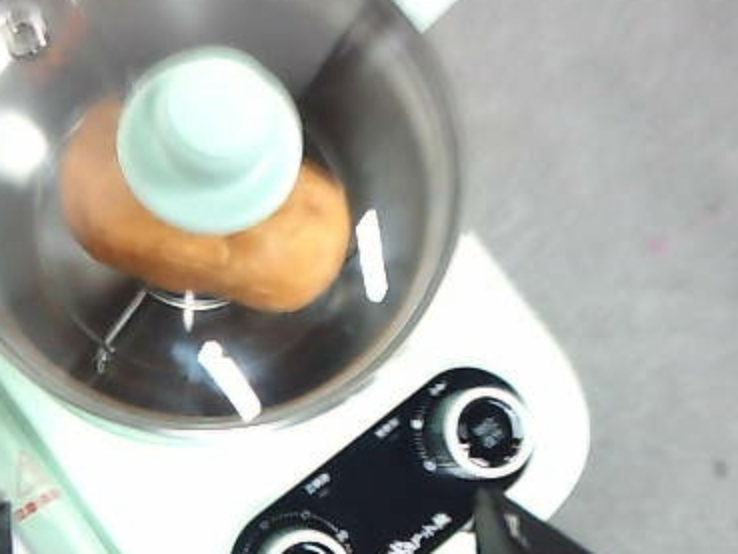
Query: gripper pushed 70 millimeters where it points... still short of the orange-brown potato at (271, 245)? True or false?
Result: True
Query: What side-to-side motion aligns the claw with the orange-brown potato at (271, 245), in millimeters?
Result: 7 millimeters to the right, more or less.
